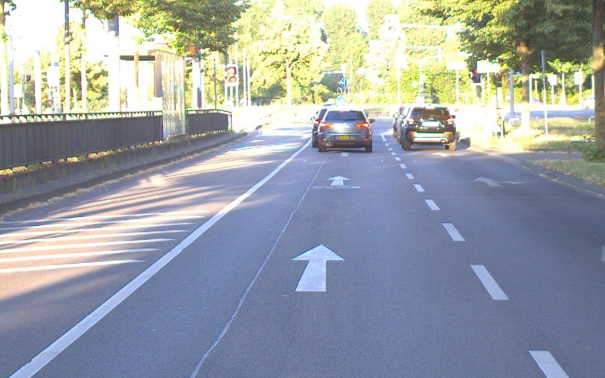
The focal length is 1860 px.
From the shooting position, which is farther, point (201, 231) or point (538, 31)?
point (538, 31)

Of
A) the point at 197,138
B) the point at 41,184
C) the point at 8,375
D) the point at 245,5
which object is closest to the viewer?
the point at 8,375

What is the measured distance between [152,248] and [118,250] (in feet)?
1.29

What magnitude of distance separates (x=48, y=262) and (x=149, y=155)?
27089 mm

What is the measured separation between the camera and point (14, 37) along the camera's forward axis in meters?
32.6

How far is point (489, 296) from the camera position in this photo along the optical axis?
1545 cm

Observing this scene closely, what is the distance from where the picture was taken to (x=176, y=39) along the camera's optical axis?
207ft

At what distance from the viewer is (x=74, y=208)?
2909cm

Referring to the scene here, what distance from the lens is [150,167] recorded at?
4277 centimetres

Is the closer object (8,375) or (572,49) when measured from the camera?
(8,375)

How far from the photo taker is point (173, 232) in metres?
23.2

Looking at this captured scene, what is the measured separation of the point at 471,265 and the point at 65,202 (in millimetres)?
12505

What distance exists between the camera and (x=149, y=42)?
52455 mm

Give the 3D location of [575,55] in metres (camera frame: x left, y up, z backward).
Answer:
(-10.24, 4.98, -69.46)

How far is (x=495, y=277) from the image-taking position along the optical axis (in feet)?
56.4

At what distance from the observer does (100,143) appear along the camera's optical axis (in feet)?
127

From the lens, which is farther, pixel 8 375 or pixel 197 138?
pixel 197 138

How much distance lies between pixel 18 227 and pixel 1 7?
9.46 meters

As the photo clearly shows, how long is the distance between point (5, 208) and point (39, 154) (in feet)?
21.0

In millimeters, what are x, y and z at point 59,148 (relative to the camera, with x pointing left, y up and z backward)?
(4368, 724, -33625)

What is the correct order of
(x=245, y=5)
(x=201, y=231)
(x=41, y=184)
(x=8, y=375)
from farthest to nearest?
(x=245, y=5)
(x=41, y=184)
(x=201, y=231)
(x=8, y=375)

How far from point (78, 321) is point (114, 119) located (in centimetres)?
2708

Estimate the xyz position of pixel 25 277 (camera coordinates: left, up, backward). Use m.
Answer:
(2.55, -0.80, -17.31)
